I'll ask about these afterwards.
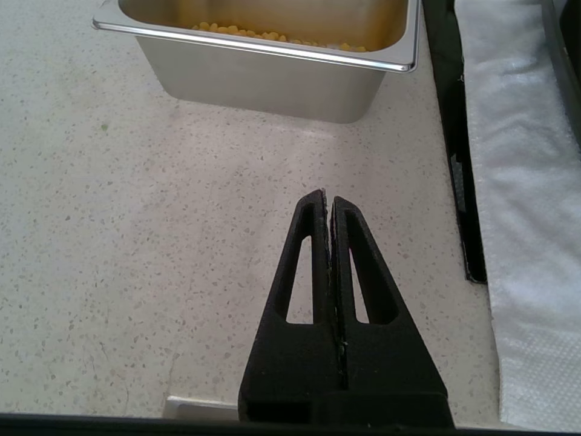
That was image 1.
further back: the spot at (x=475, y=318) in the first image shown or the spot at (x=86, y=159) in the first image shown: spot at (x=86, y=159) in the first image shown
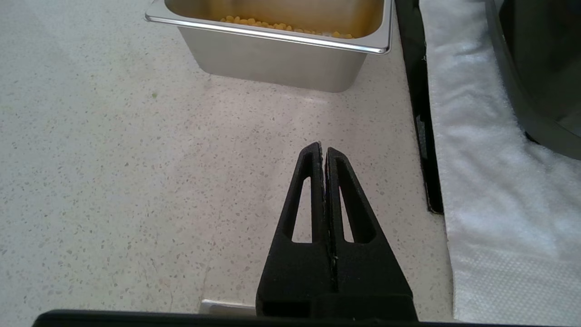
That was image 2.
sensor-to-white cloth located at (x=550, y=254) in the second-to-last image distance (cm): 27.4
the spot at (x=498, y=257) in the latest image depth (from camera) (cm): 24.8
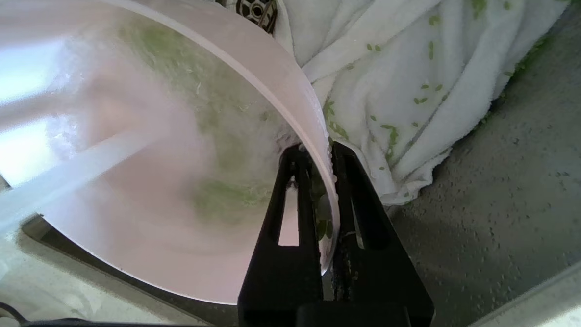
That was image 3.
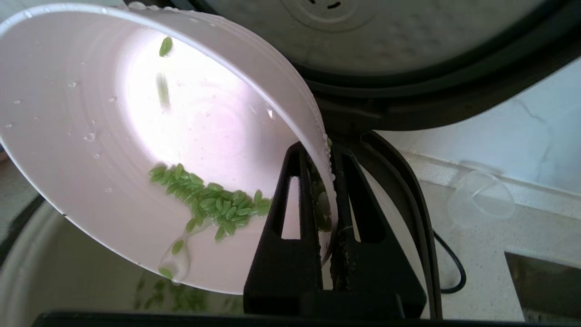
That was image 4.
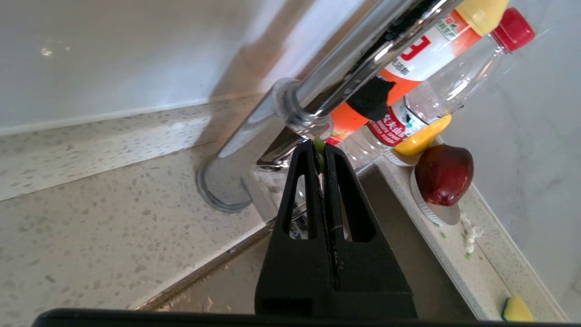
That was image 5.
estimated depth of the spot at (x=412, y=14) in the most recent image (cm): 12.6
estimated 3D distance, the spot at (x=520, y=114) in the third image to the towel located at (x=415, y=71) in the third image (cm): 9.6
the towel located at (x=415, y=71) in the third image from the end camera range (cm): 29.5
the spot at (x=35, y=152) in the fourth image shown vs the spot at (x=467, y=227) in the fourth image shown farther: spot at (x=467, y=227) in the fourth image shown
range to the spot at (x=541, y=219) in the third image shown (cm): 20.8
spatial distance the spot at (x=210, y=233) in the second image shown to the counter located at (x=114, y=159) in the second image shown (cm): 12.9
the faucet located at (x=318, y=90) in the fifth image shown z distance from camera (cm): 16.0
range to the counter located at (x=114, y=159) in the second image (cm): 29.4
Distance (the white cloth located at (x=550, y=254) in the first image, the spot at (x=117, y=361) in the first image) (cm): 30.0
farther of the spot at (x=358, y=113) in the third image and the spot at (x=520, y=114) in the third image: spot at (x=358, y=113) in the third image
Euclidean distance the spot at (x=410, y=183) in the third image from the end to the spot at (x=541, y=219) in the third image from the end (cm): 16.6
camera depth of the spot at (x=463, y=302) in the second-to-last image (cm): 36.9
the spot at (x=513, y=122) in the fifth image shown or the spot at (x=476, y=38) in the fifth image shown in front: spot at (x=476, y=38) in the fifth image shown
